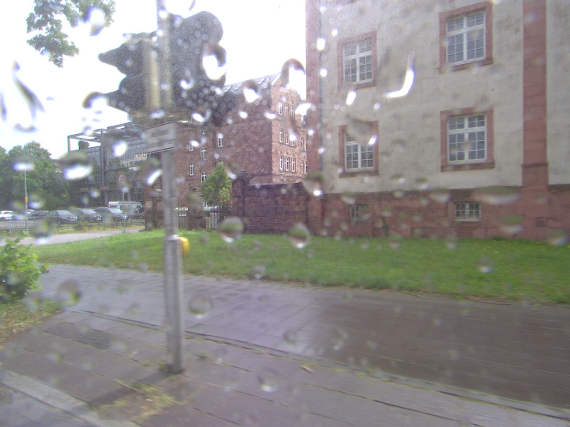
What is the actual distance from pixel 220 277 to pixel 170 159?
58.8 metres

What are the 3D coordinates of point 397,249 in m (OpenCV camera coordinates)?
(2.88, 0.90, 9.76)

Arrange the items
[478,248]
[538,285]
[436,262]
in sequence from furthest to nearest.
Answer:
[478,248] → [436,262] → [538,285]

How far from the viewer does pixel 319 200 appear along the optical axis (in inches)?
619

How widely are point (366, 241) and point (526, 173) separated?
5.54 meters

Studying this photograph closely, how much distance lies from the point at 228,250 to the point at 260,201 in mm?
7223

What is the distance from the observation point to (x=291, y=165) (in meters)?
56.7

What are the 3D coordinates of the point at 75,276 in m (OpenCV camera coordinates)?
(-4.37, 1.25, 7.46)

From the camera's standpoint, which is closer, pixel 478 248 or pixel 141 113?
pixel 141 113

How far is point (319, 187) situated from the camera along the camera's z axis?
1572 cm

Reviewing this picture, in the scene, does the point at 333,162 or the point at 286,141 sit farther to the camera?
the point at 286,141

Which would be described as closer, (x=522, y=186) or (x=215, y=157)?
(x=522, y=186)

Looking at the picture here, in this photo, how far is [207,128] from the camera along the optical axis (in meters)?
3.62

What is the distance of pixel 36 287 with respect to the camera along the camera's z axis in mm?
5597

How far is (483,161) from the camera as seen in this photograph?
13.1 metres

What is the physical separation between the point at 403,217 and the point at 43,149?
274 feet

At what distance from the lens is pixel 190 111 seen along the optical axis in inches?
122

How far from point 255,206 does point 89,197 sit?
6980 cm

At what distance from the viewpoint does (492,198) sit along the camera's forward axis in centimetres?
1284

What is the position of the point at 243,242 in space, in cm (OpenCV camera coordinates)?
(-133, 90, 1182)

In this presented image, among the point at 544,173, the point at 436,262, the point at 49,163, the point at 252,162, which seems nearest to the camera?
the point at 436,262

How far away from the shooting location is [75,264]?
9.29 metres

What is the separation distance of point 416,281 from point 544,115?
369 inches
